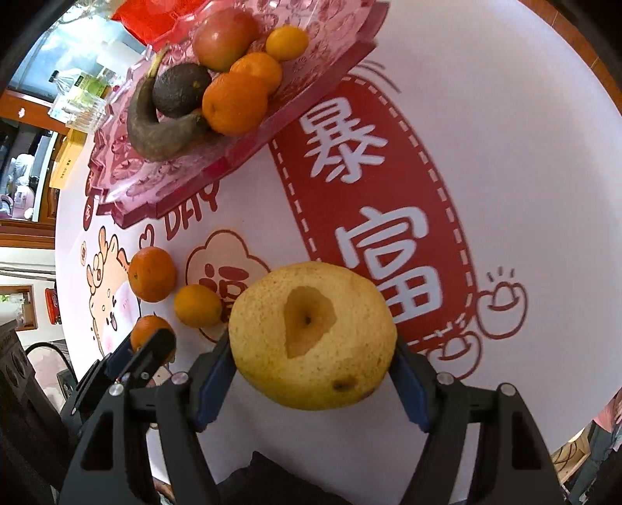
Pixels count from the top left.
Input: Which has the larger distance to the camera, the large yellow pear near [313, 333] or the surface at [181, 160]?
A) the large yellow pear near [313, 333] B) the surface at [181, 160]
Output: B
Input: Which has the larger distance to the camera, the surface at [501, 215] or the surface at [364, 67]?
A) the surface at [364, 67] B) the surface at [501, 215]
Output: A
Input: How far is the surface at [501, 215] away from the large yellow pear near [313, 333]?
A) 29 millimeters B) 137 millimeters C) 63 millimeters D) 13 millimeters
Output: B
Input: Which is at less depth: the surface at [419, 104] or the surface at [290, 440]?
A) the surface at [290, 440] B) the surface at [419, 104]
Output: B
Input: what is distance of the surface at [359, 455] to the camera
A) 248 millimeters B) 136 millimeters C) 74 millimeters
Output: B
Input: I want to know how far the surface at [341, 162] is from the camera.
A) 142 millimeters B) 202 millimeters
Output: A
